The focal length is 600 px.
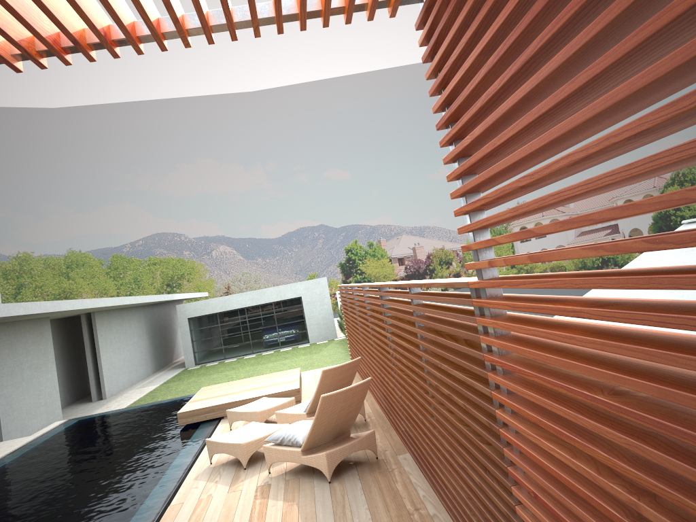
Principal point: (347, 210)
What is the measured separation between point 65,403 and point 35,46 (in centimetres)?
2098

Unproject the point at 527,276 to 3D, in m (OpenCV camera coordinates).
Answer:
(0.68, 0.25, 2.27)

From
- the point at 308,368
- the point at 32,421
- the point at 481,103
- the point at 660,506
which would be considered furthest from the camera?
the point at 308,368

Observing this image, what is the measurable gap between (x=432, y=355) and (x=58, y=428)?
10.6 m

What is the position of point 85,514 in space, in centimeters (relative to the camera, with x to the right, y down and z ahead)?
(-267, 311, 613)

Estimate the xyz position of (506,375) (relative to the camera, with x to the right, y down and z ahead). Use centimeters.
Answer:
(70, 73, 265)

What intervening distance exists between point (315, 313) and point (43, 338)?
1275 cm

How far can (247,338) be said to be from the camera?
88.2 ft

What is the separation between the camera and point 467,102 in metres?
2.49

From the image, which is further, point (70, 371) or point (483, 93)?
point (70, 371)

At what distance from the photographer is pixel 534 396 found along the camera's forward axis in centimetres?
222

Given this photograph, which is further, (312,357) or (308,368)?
(312,357)

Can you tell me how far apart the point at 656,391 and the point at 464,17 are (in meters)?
1.46

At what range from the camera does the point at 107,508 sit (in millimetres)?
6207

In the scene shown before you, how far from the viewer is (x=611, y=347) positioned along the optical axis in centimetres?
159

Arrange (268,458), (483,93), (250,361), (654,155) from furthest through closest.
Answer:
1. (250,361)
2. (268,458)
3. (483,93)
4. (654,155)

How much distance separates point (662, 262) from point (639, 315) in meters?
13.3

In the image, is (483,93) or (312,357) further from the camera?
(312,357)

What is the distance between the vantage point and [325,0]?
266cm

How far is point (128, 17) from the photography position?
2.65 metres

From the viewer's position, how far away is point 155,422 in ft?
35.0

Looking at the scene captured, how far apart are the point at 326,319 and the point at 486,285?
25.0 m

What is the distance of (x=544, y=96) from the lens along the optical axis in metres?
1.90
